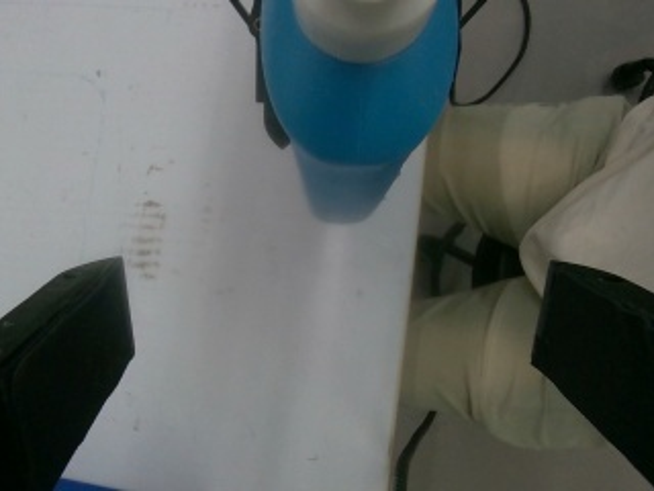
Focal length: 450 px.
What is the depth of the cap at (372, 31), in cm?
10.1
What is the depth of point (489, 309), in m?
0.485
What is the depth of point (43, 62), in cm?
43.8
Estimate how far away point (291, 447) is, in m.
0.376
